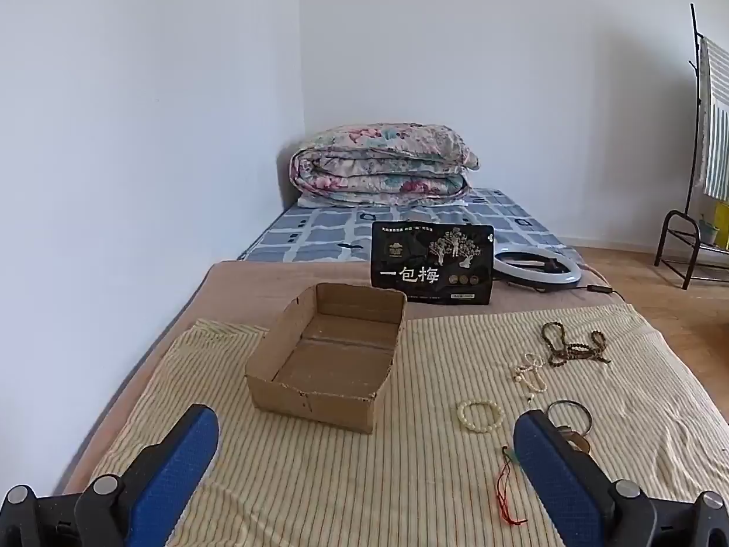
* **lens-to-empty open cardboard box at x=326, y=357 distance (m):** 0.538
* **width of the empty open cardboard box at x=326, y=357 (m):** 0.189
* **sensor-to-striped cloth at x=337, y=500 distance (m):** 0.339
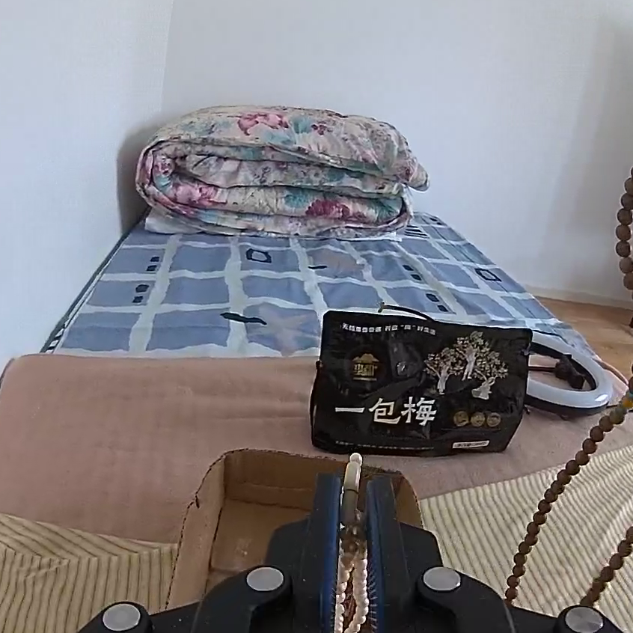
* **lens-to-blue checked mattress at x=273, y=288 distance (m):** 0.855
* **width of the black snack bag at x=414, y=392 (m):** 0.152
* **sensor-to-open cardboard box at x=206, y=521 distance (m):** 0.349
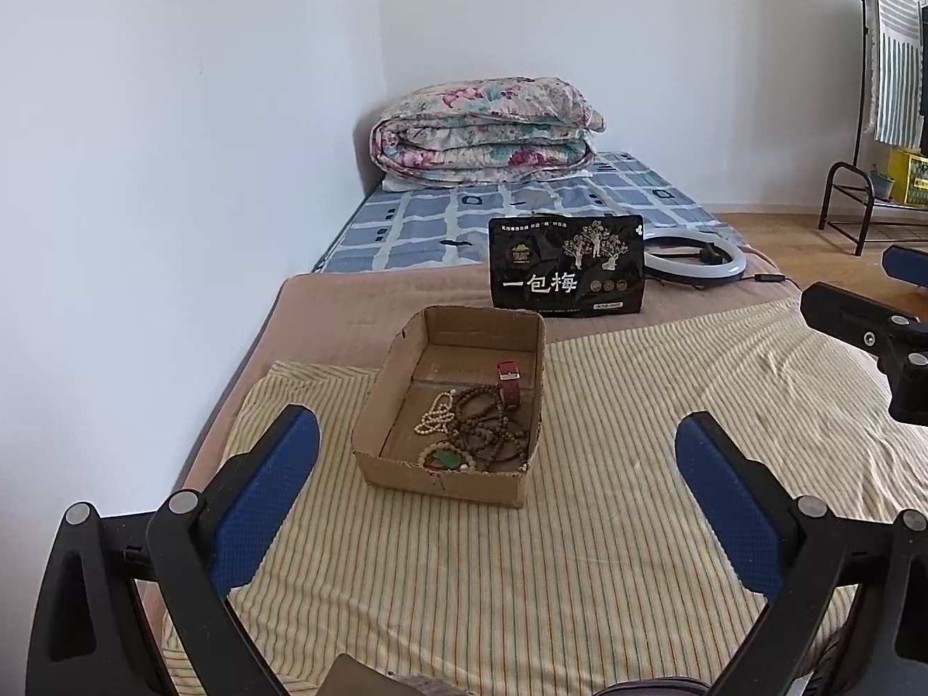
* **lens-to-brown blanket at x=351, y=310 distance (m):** 0.701
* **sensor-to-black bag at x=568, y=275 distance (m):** 0.647
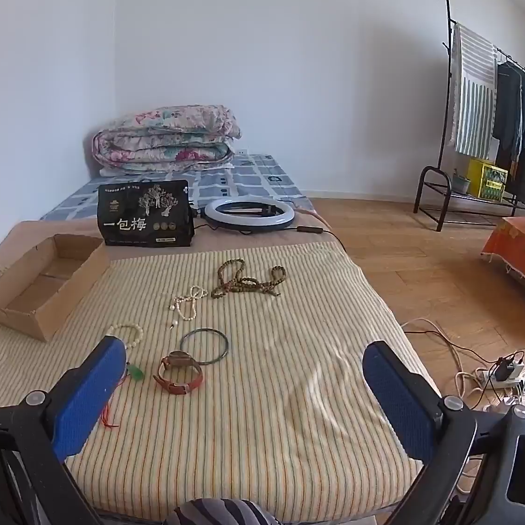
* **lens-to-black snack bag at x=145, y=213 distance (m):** 0.649
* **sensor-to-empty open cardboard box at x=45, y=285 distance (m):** 0.501
